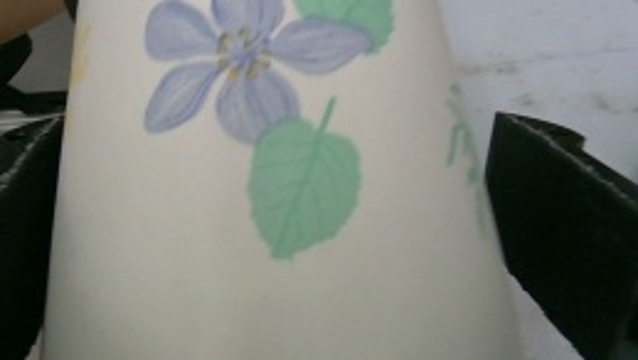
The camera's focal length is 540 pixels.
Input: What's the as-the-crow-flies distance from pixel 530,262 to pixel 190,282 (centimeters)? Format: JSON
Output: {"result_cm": 6.2}
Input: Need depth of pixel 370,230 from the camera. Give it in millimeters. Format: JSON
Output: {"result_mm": 64}
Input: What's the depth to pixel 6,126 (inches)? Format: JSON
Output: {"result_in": 53.7}
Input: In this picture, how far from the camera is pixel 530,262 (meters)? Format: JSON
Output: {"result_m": 0.098}
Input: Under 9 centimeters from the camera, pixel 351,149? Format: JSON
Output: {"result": true}
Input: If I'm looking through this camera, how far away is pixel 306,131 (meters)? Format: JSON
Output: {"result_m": 0.057}
